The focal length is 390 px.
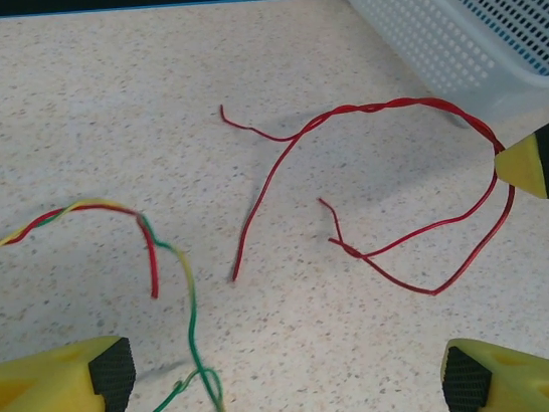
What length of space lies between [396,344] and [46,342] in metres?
0.24

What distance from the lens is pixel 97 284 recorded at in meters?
0.28

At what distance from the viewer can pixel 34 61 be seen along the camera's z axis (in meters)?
0.38

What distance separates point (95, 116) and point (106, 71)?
0.203 feet

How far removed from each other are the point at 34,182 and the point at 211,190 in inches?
5.46

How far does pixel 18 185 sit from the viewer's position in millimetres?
305

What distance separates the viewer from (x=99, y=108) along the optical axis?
36.6 centimetres

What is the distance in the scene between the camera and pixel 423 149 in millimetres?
430

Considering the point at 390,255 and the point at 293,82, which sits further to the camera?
the point at 293,82

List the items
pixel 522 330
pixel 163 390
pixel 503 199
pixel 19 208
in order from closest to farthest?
pixel 163 390, pixel 19 208, pixel 522 330, pixel 503 199

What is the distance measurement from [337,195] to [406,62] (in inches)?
9.79

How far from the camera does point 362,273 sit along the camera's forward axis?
32.5 centimetres

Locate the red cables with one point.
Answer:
[400,105]

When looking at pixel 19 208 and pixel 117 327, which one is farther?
pixel 19 208

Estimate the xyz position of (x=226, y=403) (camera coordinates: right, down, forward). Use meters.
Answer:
(-0.031, 0.128, 0.250)

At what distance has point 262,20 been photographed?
502 mm

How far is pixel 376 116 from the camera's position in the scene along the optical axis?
0.44 metres

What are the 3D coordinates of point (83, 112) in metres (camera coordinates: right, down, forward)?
(-0.174, -0.086, 0.359)
